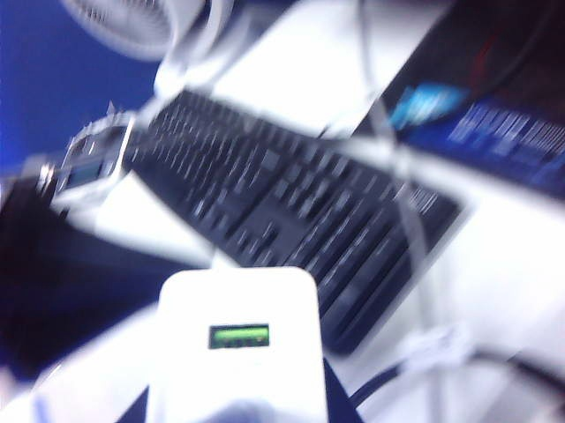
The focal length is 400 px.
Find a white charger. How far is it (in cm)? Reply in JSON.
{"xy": [238, 345], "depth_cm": 7.9}
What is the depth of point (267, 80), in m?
0.543
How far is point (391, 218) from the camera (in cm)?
29.4
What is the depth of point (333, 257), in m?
0.301
